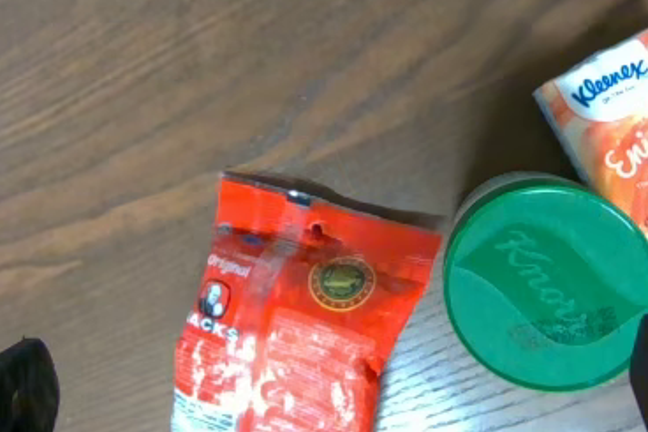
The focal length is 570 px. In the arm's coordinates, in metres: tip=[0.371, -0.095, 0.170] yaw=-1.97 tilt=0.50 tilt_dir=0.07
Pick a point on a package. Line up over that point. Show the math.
Package: pixel (317, 268)
Going straight down, the gripper lands at: (421, 251)
Error right in the picture ~ -0.045 m
Error up in the picture ~ -0.008 m
Picture right, in the arm's axes = (cos(yaw), sin(yaw)) = (cos(-1.97), sin(-1.97)) = (-0.389, -0.921)
Picture up, in the arm's axes = (-sin(yaw), cos(yaw)) = (0.921, -0.389)
Move = error right * picture right + error up * picture up = -0.045 * (-0.389, -0.921) + (-0.008) * (0.921, -0.389) = (0.010, 0.045) m
Goal = tip + move = (0.371, -0.095) + (0.010, 0.045) = (0.381, -0.050) m
Distance to move = sqrt(0.010**2 + 0.045**2) = 0.046 m
Already lined up (within 0.02 m)? 0.046 >= 0.02, so no
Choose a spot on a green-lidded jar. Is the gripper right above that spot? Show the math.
Green-lidded jar: pixel (552, 267)
Going straight down, the gripper lands at: (421, 251)
Error right in the picture ~ 0.046 m
Error up in the picture ~ 0.006 m, after correcting for the viewing angle (in raw pixels, the point is below the landing spot)
Picture right, in the arm's axes = (cos(yaw), sin(yaw)) = (cos(-1.97), sin(-1.97)) = (-0.389, -0.921)
Picture up, in the arm's axes = (-sin(yaw), cos(yaw)) = (0.921, -0.389)
Move = error right * picture right + error up * picture up = 0.046 * (-0.389, -0.921) + 0.006 * (0.921, -0.389) = (-0.012, -0.045) m
Goal = tip + move = (0.371, -0.095) + (-0.012, -0.045) = (0.359, -0.140) m
Distance to move = sqrt((-0.012)**2 + (-0.045)**2) = 0.047 m
Lined up (within 0.02 m)? 0.047 >= 0.02, so no
